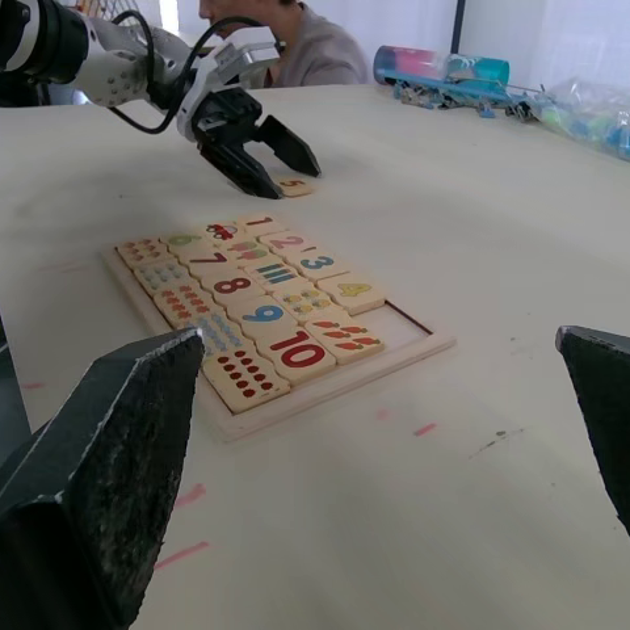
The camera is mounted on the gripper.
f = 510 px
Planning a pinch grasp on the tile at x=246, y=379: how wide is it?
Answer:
Approx. 2.8 cm.
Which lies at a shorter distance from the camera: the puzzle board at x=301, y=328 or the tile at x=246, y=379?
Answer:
The tile.
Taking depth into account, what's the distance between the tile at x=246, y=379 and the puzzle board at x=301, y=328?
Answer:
Approx. 4.6 cm.
